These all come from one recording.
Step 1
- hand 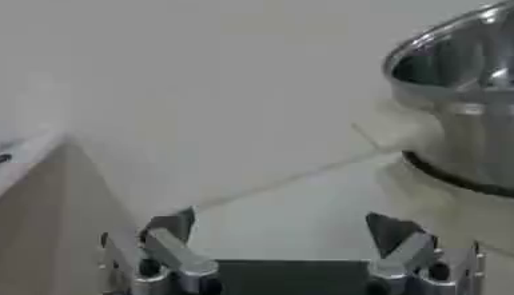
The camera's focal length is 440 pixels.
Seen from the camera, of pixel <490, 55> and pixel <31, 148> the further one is pixel <31, 148>.
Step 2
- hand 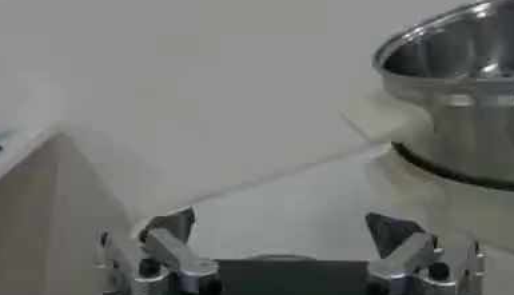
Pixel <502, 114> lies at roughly 9.7 inches from the camera.
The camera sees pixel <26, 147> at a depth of 25.8 inches.
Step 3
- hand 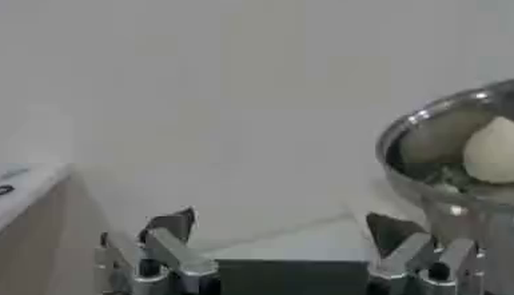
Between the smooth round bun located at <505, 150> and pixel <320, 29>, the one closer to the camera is the smooth round bun located at <505, 150>.
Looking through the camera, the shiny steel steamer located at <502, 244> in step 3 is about 10.0 inches away.
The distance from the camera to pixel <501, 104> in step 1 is 9.7 inches.
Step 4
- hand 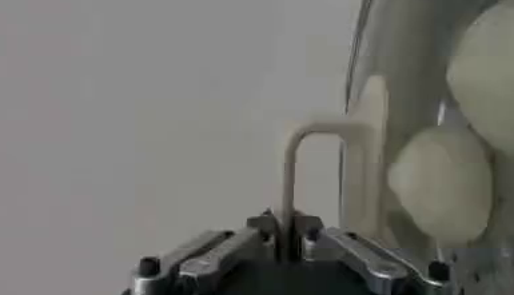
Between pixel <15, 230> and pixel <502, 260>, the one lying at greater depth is pixel <15, 230>.
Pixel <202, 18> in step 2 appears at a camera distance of 26.9 inches.
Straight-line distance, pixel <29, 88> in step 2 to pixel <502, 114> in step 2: 28.2 inches.
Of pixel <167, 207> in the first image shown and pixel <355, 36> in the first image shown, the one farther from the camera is pixel <167, 207> in the first image shown.
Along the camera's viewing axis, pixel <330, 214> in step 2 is 24.2 inches out.
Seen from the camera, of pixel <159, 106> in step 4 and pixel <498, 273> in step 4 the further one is pixel <159, 106> in step 4.
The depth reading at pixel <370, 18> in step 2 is 26.7 inches.
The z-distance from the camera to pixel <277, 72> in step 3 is 27.6 inches.
